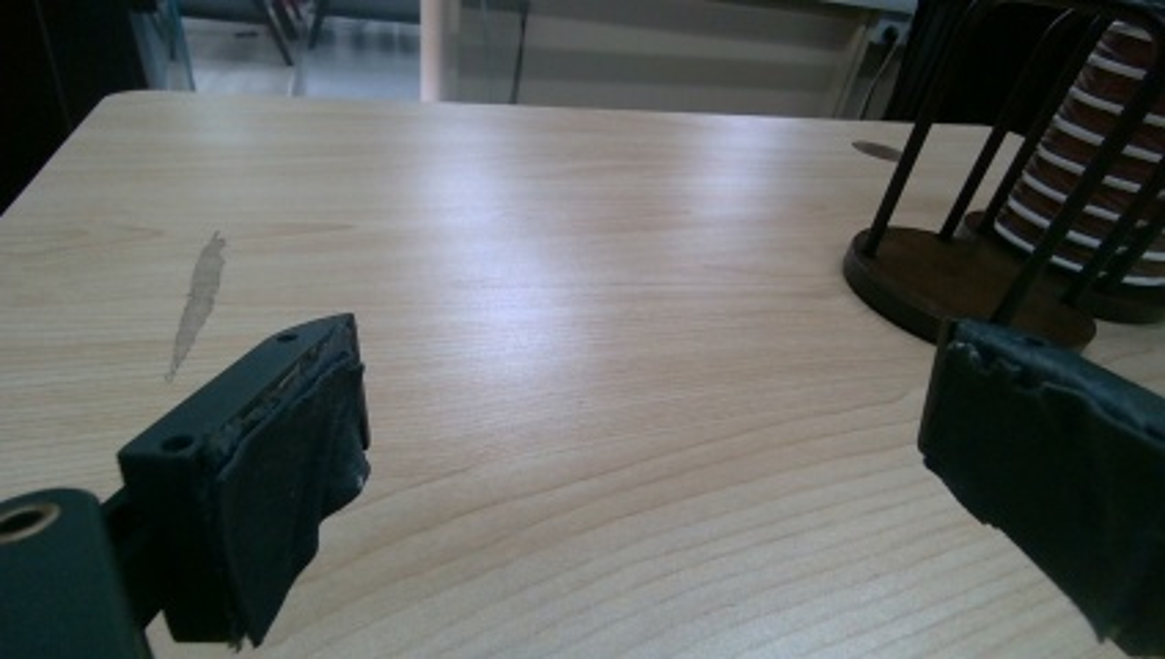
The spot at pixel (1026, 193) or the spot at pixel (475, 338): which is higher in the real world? spot at pixel (1026, 193)
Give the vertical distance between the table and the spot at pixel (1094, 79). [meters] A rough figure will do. 0.10
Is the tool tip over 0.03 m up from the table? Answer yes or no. Yes
